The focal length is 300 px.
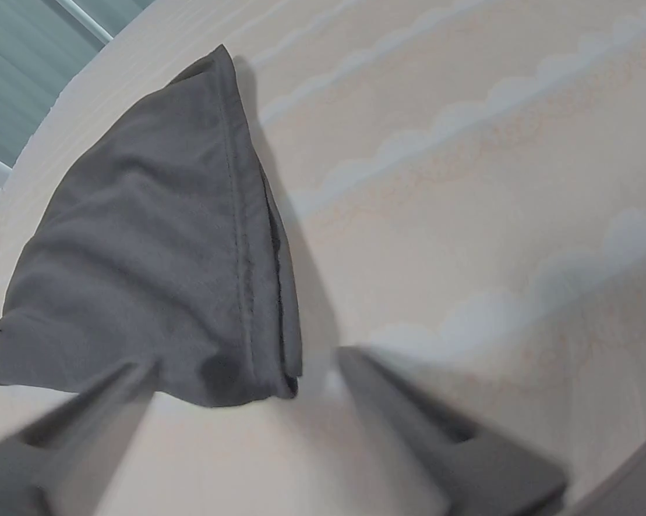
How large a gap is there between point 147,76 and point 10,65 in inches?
72.71

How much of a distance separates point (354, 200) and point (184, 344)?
0.337 feet

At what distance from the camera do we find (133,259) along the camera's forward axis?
0.159 meters

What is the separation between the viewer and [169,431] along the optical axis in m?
0.118

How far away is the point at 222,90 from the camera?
17.4cm

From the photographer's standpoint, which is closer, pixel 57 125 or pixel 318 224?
pixel 318 224

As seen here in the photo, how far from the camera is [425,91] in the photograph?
13.4 centimetres

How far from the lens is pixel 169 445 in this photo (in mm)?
115

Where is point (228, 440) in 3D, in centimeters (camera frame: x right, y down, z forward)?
(-3.3, 7.3, 10.8)

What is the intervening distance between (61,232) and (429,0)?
12.99 inches

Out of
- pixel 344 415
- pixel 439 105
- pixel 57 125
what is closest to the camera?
pixel 344 415

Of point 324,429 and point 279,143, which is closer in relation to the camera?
point 324,429

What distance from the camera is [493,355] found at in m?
0.090

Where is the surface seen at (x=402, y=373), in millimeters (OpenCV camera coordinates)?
(26, 37, 98)

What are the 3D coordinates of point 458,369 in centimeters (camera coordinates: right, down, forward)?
(4.2, 3.4, 9.2)

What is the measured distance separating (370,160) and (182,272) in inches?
4.31

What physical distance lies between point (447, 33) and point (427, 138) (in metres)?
0.077

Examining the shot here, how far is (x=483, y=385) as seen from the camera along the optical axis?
0.088 m

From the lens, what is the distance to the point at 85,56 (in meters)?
1.091

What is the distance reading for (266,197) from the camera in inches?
5.59

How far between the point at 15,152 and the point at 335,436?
9.114 feet

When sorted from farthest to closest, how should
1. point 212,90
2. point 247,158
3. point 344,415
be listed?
point 212,90
point 247,158
point 344,415
